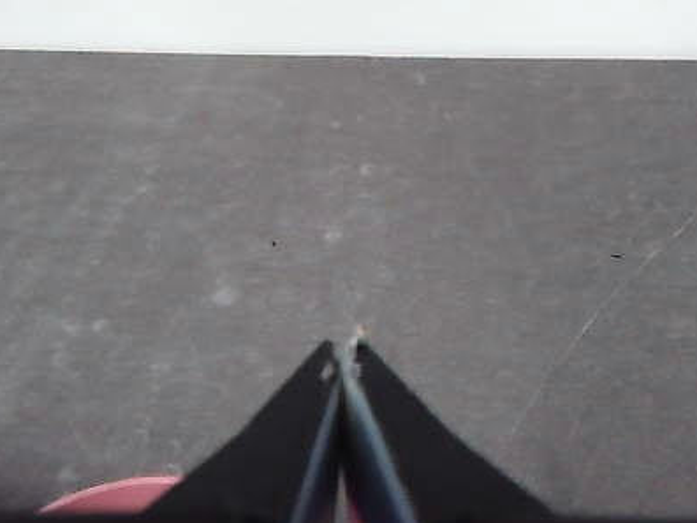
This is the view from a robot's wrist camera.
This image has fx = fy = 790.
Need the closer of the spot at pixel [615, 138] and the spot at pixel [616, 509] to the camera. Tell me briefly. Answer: The spot at pixel [616, 509], it seems.
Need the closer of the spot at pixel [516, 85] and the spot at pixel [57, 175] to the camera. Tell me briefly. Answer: The spot at pixel [57, 175], it seems.
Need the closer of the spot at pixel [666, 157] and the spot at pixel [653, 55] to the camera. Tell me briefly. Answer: The spot at pixel [666, 157], it seems.
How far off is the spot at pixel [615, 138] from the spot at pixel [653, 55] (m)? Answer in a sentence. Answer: My estimate is 0.162 m.
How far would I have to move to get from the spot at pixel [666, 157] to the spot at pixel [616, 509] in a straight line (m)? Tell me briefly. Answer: roughly 0.320 m
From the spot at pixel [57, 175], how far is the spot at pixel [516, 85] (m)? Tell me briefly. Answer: About 0.400 m apart.
